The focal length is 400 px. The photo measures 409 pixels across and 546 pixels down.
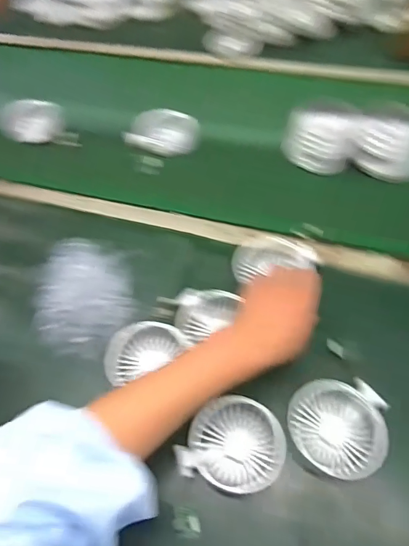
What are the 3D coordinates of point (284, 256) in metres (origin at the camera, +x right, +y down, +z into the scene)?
(0.110, -0.023, 0.549)

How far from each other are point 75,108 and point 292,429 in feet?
3.411

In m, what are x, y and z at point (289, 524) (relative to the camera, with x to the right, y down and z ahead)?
(0.085, 0.250, 0.401)

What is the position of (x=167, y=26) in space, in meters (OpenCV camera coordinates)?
(-0.081, -0.544, 0.883)

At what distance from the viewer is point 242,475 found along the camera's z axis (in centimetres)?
42.1

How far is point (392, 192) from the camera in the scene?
687 mm

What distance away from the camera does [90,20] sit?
0.952 meters

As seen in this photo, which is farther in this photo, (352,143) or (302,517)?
(352,143)

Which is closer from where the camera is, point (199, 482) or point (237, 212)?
point (199, 482)

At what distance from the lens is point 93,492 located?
0.992 ft

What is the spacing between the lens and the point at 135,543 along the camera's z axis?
1.365ft

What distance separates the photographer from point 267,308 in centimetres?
39.5

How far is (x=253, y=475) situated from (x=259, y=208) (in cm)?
54.1

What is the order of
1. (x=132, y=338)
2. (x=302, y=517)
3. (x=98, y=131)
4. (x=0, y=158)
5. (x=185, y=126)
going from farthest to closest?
(x=98, y=131), (x=0, y=158), (x=185, y=126), (x=132, y=338), (x=302, y=517)

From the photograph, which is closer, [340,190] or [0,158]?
[340,190]

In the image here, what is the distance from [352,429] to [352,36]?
0.817 m

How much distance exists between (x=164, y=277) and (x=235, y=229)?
0.131 metres

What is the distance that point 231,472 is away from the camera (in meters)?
0.424

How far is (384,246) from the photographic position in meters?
0.708

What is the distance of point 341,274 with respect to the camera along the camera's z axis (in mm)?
543

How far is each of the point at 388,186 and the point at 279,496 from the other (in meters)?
0.526

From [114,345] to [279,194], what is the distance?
486 mm

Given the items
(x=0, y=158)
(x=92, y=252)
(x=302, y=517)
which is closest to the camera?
(x=302, y=517)
